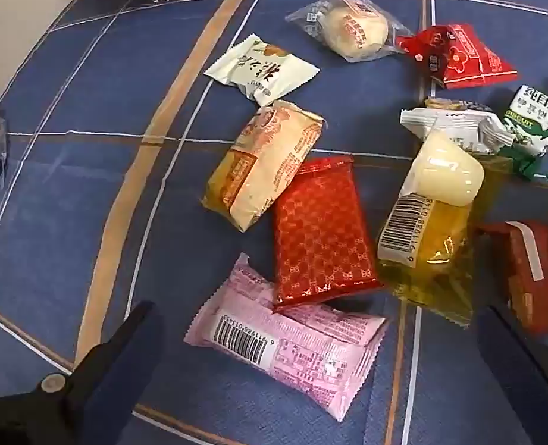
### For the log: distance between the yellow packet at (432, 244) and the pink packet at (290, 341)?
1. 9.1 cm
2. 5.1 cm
1.

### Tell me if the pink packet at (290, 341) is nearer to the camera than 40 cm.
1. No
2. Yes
2.

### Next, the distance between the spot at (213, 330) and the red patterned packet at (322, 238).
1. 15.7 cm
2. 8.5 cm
2.

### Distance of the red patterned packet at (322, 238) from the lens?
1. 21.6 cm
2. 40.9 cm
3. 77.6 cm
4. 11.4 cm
1.

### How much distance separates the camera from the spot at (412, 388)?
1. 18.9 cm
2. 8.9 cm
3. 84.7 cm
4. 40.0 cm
1.

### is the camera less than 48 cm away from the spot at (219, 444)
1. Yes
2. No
1.

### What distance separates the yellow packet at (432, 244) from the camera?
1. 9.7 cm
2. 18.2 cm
2.

